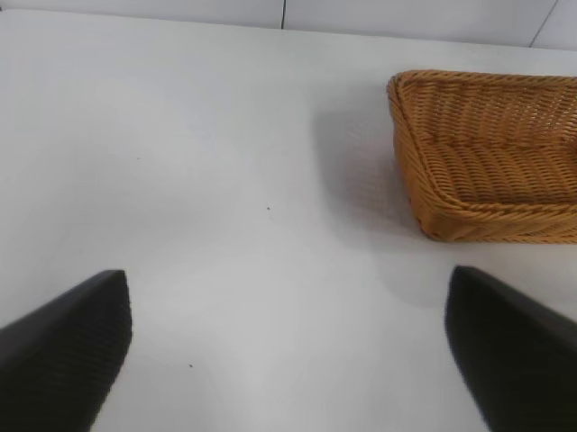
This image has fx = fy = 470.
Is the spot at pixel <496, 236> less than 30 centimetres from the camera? nope
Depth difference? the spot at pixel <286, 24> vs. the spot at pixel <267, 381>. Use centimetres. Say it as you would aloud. thirty-two centimetres
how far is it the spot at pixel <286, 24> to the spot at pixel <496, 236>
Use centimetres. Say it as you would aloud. forty-three centimetres
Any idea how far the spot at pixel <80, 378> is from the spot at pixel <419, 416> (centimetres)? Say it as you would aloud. thirty-two centimetres
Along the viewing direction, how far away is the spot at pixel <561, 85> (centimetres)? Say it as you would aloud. fifty-one centimetres
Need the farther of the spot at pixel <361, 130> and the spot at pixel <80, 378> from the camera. the spot at pixel <361, 130>
